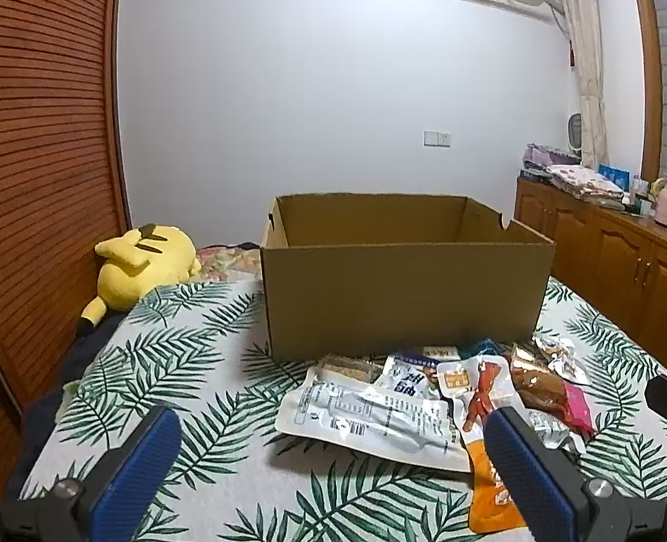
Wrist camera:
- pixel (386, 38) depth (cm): 179.1
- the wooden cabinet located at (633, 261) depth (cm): 118.6
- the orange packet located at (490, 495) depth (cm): 20.3
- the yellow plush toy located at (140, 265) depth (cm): 89.7
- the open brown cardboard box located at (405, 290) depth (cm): 33.8
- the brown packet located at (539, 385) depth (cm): 27.4
